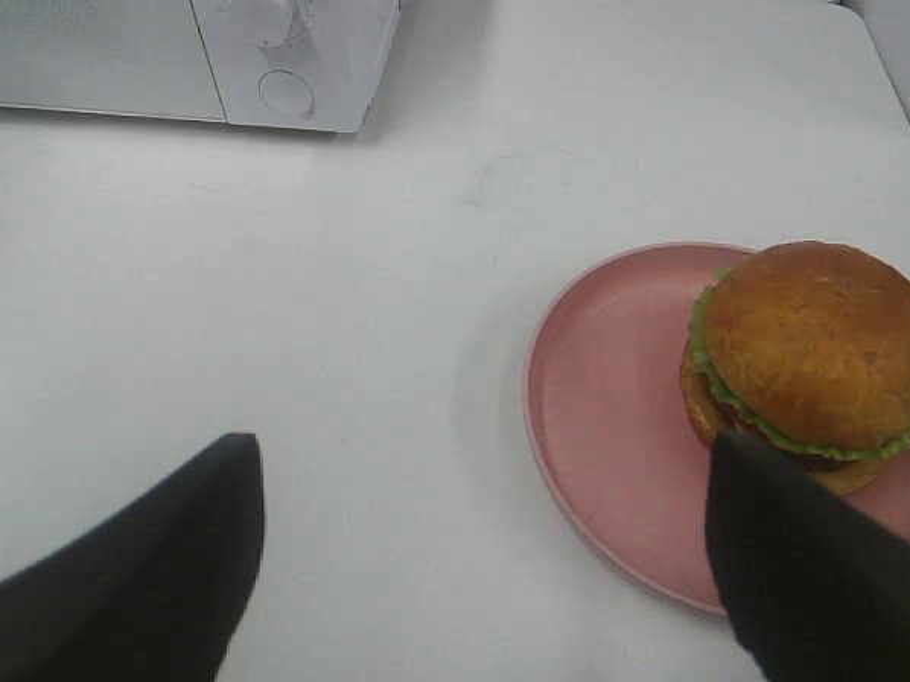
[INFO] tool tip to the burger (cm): 22.8
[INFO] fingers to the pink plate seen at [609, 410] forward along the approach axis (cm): 23.9
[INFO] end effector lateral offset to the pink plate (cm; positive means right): +6.8
